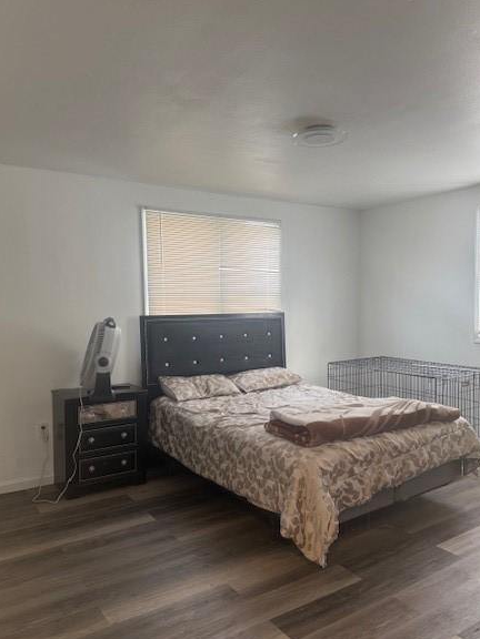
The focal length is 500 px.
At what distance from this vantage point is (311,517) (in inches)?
101

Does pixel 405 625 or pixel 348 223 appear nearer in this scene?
pixel 405 625

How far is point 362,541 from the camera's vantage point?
2.87 metres

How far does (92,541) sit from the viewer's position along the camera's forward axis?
293 cm

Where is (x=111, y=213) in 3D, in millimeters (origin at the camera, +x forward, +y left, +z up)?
(4172, 1056, 872)

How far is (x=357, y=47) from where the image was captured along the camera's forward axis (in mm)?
2007

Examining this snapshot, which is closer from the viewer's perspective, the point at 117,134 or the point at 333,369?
the point at 117,134

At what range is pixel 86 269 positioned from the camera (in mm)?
4055

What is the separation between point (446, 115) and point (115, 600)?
3.01 m

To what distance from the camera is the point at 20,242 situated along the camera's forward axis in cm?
377

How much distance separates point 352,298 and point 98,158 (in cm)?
328

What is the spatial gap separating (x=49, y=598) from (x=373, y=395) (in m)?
3.81

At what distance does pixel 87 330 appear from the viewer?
13.3 ft

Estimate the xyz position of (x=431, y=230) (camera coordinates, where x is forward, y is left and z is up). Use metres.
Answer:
(4.90, -1.87, 0.87)

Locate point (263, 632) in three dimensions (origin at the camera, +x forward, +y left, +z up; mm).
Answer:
(2083, -101, -1325)

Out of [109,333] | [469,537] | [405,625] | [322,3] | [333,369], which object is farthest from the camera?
[333,369]

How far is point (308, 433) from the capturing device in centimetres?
280

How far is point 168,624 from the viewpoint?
7.07 feet

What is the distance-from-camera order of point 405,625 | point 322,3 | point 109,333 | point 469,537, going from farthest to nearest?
point 109,333
point 469,537
point 405,625
point 322,3

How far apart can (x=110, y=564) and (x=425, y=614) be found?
159cm

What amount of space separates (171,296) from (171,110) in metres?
2.05

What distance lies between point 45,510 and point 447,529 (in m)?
2.61

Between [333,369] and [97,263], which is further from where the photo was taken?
[333,369]
